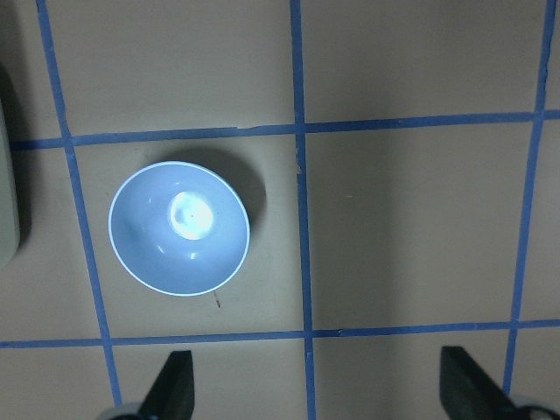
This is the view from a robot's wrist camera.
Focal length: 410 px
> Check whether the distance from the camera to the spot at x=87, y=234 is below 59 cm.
yes
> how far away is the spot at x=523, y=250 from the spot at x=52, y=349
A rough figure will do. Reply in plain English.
Looks like 56 cm.
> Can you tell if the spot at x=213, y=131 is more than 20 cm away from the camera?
yes
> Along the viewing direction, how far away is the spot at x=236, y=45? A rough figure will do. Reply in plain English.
Close to 39 cm.
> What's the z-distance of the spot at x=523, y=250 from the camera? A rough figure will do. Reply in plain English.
The camera is 45 cm from the spot at x=523, y=250.
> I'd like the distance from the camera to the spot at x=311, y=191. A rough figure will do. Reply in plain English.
Estimated at 43 cm.
